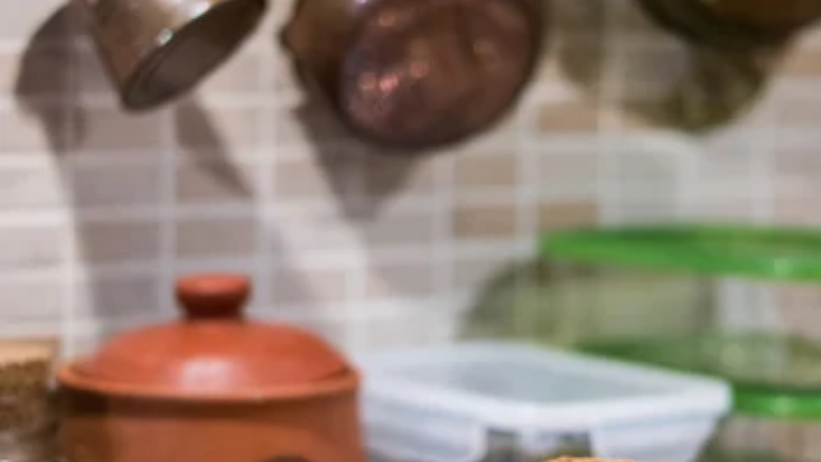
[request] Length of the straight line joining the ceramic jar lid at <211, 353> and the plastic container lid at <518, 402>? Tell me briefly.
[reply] They're about 0.15m apart.
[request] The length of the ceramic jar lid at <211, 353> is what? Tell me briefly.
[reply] About 0.12m.
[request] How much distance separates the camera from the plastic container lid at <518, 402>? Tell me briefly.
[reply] It's roughly 1.49m from the lens.
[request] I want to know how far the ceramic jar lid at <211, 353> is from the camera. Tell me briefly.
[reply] Roughly 1.43m.
